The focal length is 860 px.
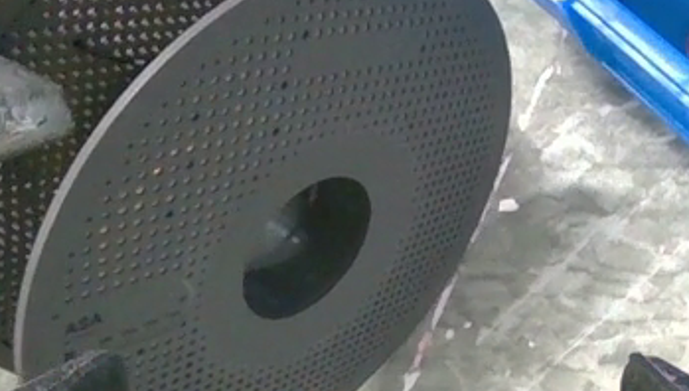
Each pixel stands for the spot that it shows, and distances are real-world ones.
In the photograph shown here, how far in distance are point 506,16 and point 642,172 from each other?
3.88 inches

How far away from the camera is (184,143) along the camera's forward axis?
229 millimetres

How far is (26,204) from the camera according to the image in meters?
0.26

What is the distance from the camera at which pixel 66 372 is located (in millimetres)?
131

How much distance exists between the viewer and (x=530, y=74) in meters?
0.38

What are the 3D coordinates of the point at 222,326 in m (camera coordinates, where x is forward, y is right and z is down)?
(0.269, -0.038, 0.041)

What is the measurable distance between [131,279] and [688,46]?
23.6 centimetres

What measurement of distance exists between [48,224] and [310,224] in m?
0.11

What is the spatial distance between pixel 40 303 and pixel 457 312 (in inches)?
7.39

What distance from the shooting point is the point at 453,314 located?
0.36 metres

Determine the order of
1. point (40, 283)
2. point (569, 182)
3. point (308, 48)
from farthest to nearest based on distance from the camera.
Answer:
point (569, 182), point (308, 48), point (40, 283)

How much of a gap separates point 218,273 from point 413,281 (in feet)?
0.31

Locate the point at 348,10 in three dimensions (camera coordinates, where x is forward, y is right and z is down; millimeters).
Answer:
(245, 2, -51)

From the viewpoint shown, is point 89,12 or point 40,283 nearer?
point 40,283

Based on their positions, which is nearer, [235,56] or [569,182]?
[235,56]

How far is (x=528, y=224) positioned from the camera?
35.6cm

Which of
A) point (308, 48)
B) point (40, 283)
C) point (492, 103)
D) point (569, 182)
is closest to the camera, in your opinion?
point (40, 283)

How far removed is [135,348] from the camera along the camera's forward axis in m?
0.25

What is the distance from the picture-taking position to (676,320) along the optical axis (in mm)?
316

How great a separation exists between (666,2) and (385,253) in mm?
161

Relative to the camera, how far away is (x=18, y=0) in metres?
0.24

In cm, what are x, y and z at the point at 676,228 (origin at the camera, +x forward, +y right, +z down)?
(32.6, 13.0, 1.3)

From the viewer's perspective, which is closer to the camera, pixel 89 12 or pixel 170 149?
pixel 170 149
